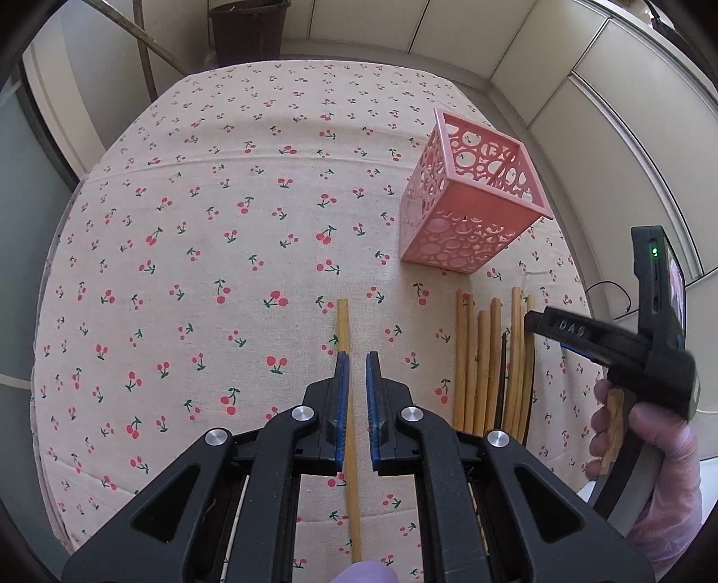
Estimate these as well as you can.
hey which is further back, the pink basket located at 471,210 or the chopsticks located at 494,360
the chopsticks

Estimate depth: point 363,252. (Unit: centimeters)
approx. 21.8 cm

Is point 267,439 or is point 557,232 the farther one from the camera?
point 557,232

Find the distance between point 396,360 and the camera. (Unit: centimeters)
approx. 19.2 cm

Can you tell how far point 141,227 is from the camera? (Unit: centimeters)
approx. 18.5 cm

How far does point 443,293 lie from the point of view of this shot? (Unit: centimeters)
approx. 21.9 cm

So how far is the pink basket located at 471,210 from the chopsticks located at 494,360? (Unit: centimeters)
approx. 12.5 cm

